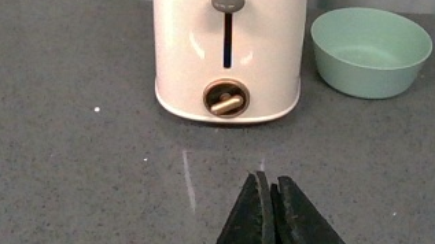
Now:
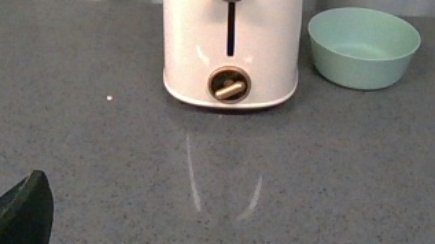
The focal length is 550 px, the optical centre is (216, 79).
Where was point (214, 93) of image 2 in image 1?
[210, 108]
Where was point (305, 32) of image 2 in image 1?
[308, 37]
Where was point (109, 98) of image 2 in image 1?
[96, 109]
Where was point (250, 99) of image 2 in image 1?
[248, 113]
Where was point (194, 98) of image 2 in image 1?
[188, 111]
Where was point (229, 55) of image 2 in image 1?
[226, 67]
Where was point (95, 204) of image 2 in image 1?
[79, 236]
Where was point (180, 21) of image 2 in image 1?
[172, 30]
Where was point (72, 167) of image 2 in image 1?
[54, 192]
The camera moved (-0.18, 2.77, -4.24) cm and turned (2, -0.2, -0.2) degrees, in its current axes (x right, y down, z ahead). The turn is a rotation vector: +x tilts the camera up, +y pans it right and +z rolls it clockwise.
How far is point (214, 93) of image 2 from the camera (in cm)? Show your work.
Match in image 1: (210, 108)
Lens distortion: small
Corrected for the turn = (210, 108) rotated by (-2, 0.2, 0.2) degrees = (212, 127)
Disparity in y = 127 − 93 = 34 px
Pixels from centre = 127 − 79 = 48 px
Depth = (focal length × move down − pixels from centre × move ahead) ÷ disparity = (550 × 2.77 − 48 × (-4.24)) ÷ 34 = (1523.5 − (-203.52)) ÷ 34 = 1727.02 ÷ 34 = 50.8 cm
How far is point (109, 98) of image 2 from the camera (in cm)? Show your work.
Match in image 1: (96, 109)
Lens distortion: small
Corrected for the turn = (96, 109) rotated by (-2, 0.2, 0.2) degrees = (98, 128)
Disparity in y = 128 − 98 = 30 px
Pixels from centre = 128 − 79 = 49 px
Depth = (focal length × move down − pixels from centre × move ahead) ÷ disparity = (550 × 2.77 − 49 × (-4.24)) ÷ 30 = (1523.5 − (-207.76)) ÷ 30 = 1731.26 ÷ 30 = 57.7 cm
